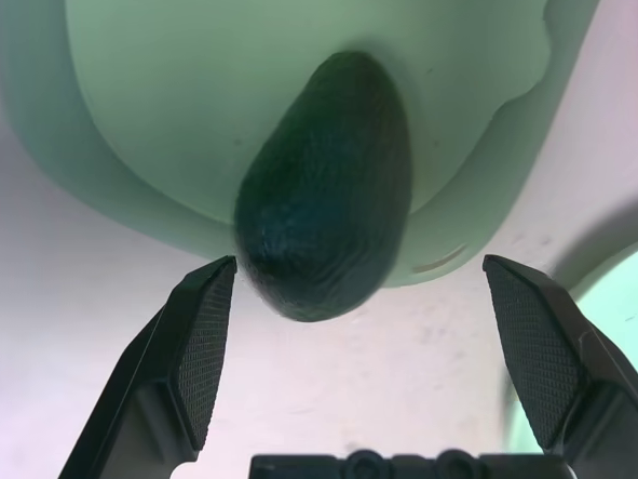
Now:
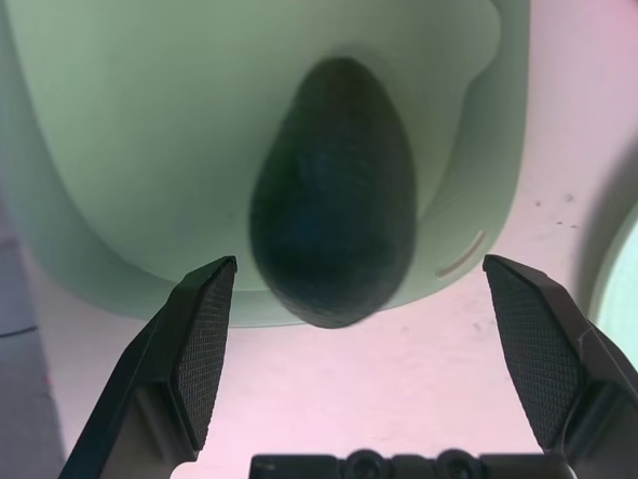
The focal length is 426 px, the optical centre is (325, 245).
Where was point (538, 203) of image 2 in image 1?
[521, 235]
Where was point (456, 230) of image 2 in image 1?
[442, 235]
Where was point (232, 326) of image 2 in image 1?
hidden
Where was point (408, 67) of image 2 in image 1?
[454, 67]
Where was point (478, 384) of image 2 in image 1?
[411, 385]
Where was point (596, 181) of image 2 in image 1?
[575, 232]
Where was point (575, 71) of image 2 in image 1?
[593, 129]
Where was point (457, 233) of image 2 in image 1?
[442, 238]
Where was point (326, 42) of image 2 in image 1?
[389, 11]
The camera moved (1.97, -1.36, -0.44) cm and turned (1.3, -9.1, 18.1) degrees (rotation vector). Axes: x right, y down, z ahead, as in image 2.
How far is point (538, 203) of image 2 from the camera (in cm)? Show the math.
Match in image 1: (521, 235)
Lens distortion: small
Corrected for the turn = (521, 235) rotated by (-1.3, 9.1, -18.1) degrees = (596, 167)
Shift in x = 596 − 538 = 58 px
Pixels from centre = 596 − 325 = 271 px
Depth = (focal length × move right − pixels from centre × move ahead) ÷ shift = (426 × 1.97 − 271 × (-0.44)) ÷ 58 = (839.22 − (-119.24)) ÷ 58 = 958.46 ÷ 58 = 16.5 cm
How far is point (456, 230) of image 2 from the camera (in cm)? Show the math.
Match in image 1: (442, 235)
Lens distortion: small
Corrected for the turn = (442, 235) rotated by (-1.3, 9.1, -18.1) degrees = (509, 195)
Shift in x = 509 − 456 = 53 px
Pixels from centre = 509 − 325 = 184 px
Depth = (focal length × move right − pixels from centre × move ahead) ÷ shift = (426 × 1.97 − 184 × (-0.44)) ÷ 53 = (839.22 − (-80.96)) ÷ 53 = 920.18 ÷ 53 = 17.4 cm
